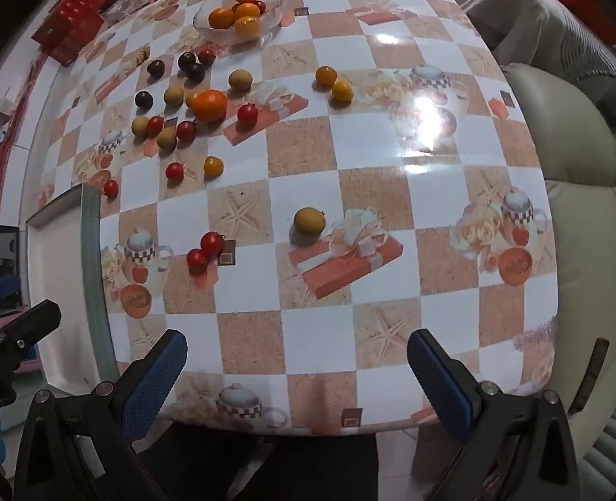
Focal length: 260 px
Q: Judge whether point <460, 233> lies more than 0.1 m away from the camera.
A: yes
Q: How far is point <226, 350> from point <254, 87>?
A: Roughly 0.288 m.
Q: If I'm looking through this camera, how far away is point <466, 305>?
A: Point <466, 305> sits about 0.221 m away.
